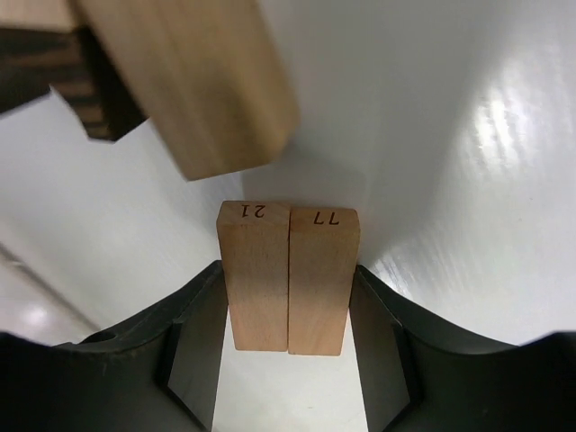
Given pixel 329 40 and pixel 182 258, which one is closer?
pixel 329 40

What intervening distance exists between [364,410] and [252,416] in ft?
0.329

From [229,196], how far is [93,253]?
0.103 meters

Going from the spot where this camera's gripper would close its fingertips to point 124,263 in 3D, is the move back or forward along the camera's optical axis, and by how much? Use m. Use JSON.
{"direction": "forward", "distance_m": 0.040}

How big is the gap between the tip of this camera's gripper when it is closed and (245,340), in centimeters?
3.7

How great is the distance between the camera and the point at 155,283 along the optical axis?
19.4 cm

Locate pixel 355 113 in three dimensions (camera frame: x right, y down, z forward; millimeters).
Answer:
(18, -32, 105)

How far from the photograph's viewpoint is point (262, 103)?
0.088m

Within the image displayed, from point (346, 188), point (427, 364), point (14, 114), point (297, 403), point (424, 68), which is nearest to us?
point (427, 364)

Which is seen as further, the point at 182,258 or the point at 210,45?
the point at 182,258

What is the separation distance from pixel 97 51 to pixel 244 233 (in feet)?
0.216

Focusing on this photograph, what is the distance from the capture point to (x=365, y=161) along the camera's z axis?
0.114 m

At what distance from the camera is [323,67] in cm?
9.9

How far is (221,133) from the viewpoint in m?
0.089

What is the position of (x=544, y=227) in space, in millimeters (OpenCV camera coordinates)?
(80, 2, 112)

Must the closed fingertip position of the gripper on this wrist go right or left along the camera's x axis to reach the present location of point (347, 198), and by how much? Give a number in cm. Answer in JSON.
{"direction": "right", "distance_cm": 2.2}

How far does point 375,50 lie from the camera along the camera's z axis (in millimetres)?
93

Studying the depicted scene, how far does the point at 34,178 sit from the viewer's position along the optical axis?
0.165 meters

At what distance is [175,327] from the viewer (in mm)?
81

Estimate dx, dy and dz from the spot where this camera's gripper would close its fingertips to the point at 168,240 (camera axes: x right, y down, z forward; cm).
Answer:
(-5.7, -1.2, 1.8)

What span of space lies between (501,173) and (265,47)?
7.7 cm

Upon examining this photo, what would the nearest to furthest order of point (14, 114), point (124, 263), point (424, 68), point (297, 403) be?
point (424, 68), point (14, 114), point (124, 263), point (297, 403)

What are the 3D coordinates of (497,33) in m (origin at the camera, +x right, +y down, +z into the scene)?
(0.049, -0.045, 0.084)

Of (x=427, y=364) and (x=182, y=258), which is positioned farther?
(x=182, y=258)

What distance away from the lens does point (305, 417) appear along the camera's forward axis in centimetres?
25.2

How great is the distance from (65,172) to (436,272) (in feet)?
0.536
